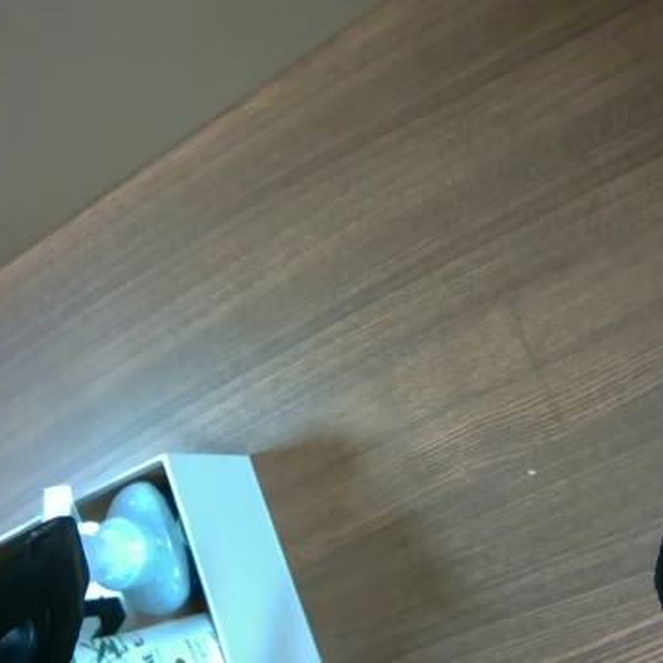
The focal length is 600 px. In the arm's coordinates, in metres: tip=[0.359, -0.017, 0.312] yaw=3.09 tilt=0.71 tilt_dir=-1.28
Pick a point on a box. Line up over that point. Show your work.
Box: pixel (210, 487)
Where the gripper would land: (523, 491)
Offset right in the image ≈ -0.195 m
Offset up in the image ≈ 0.002 m
Image right, in the arm's axes = (cos(yaw), sin(yaw)) = (cos(3.09), sin(3.09)) = (-0.999, 0.052)
Image up, in the arm's axes = (-sin(yaw), cos(yaw)) = (-0.052, -0.999)
Move = offset right · image right + offset up · image up = -0.195 · (-0.999, 0.052) + 0.002 · (-0.052, -0.999) = (0.195, -0.012) m
Goal = tip + move = (0.359, -0.017) + (0.195, -0.012) = (0.554, -0.029) m
Length of the move = √(0.195² + (-0.012)²) = 0.195 m
Lined up to begin with (within 0.02 m)? 0.195 ≥ 0.02, so no
